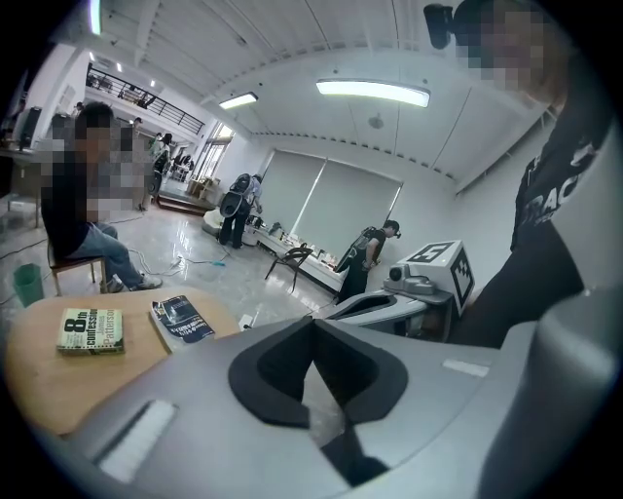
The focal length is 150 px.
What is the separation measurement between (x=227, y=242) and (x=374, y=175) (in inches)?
130.68

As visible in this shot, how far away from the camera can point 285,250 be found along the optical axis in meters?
3.31

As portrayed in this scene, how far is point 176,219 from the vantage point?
242.1cm

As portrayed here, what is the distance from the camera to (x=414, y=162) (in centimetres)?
227.8

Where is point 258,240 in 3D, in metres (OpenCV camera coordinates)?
(-1.356, -0.194, 3.627)

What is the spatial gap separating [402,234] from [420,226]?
0.36 metres

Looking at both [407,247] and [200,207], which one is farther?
[200,207]

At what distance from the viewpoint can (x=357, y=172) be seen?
2934 millimetres

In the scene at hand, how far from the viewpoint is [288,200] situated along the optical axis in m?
3.54

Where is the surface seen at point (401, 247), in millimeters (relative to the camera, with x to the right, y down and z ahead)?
(1660, -14, 2462)

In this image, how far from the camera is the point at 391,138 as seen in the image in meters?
2.02

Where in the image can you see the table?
(57, 381)

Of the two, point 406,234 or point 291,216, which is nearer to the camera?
point 406,234

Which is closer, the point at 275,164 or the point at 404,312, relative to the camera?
the point at 404,312

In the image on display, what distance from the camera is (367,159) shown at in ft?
8.89

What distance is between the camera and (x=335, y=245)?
3086mm

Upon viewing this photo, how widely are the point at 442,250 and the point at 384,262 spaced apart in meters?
2.71

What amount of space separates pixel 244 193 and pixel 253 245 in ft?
4.51
